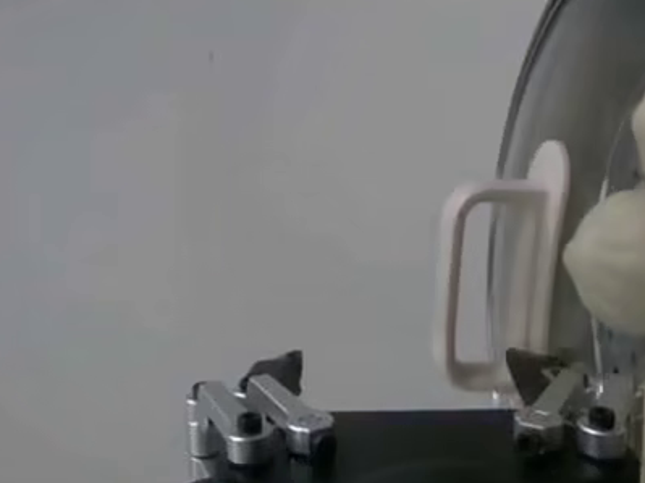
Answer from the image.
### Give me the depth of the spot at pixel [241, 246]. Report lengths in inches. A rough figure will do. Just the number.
21

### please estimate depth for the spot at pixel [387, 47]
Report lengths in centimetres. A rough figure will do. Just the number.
49

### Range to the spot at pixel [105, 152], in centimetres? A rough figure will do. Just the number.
54

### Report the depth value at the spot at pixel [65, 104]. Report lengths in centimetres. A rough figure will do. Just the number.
54

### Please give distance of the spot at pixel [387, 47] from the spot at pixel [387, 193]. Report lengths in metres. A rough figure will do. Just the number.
0.14

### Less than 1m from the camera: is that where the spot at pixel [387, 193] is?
Yes.

